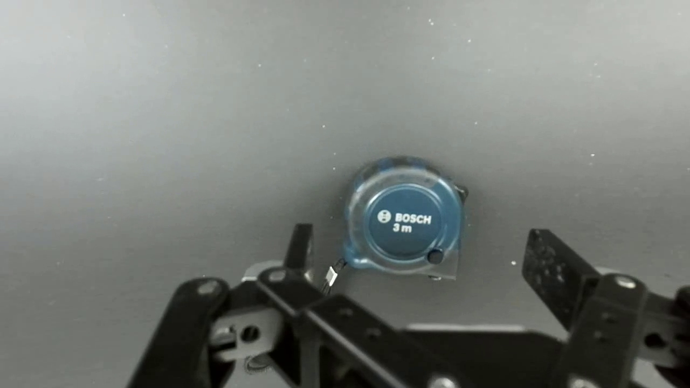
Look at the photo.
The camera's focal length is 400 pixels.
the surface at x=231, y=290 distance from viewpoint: 11 centimetres
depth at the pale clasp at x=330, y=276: 22 centimetres
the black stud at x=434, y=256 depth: 20 centimetres
